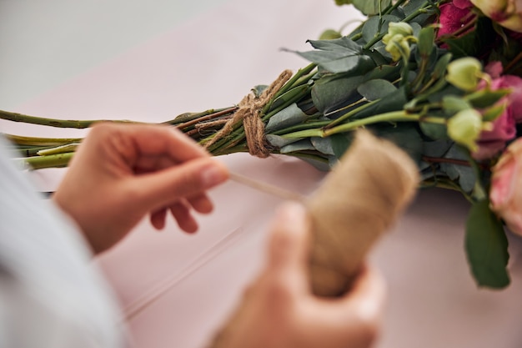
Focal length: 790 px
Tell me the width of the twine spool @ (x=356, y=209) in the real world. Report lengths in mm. 52 mm.
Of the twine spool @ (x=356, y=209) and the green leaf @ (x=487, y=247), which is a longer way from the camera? The green leaf.
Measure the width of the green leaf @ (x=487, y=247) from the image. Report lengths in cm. 3.2 cm.
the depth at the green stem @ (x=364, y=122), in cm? 66.7 cm.
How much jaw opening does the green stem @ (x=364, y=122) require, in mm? 6 mm.
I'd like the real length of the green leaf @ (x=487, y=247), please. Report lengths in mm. 68 mm.
